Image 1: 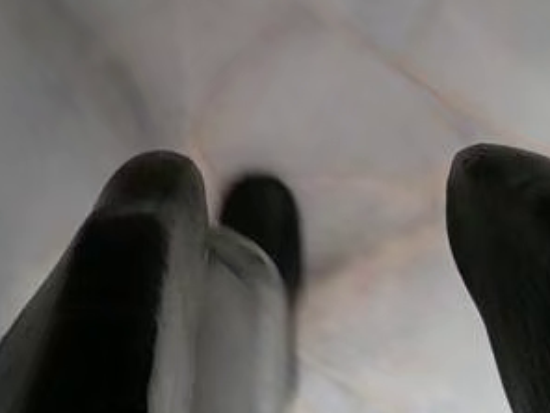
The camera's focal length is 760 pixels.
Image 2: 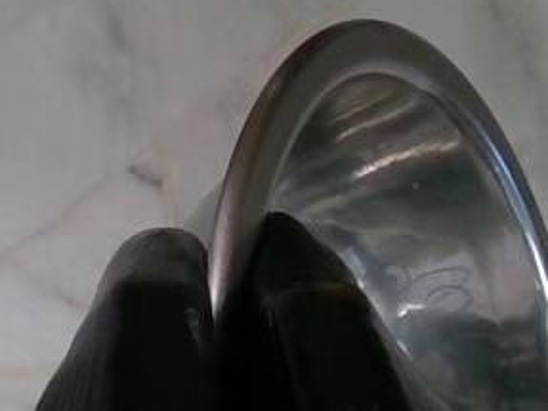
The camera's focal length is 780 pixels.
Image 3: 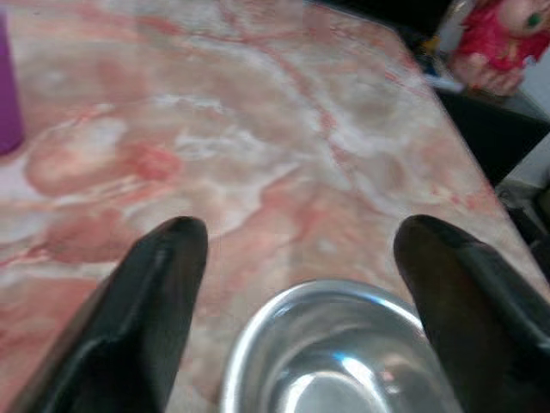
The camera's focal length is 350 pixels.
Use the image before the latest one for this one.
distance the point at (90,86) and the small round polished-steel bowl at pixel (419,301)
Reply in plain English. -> Somewhere around 568 millimetres.
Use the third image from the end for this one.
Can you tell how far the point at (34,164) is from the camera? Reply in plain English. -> Estimated at 644 millimetres.
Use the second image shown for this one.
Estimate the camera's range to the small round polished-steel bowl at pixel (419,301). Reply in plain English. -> 184 millimetres or so.
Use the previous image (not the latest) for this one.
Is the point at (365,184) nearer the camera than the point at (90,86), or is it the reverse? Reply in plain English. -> The point at (365,184), by the look of it.
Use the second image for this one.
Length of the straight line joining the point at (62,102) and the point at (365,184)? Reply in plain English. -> About 577 millimetres.
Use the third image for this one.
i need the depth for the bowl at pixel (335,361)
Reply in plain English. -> The bowl at pixel (335,361) sits about 191 millimetres away.
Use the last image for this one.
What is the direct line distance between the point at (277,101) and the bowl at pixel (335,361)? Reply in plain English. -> 284 millimetres
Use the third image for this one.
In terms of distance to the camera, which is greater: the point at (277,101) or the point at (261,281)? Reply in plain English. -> The point at (277,101) is farther.
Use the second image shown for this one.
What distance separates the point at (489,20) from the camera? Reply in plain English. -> Depth: 751 millimetres.
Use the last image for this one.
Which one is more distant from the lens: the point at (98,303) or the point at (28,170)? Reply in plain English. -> It would be the point at (28,170).
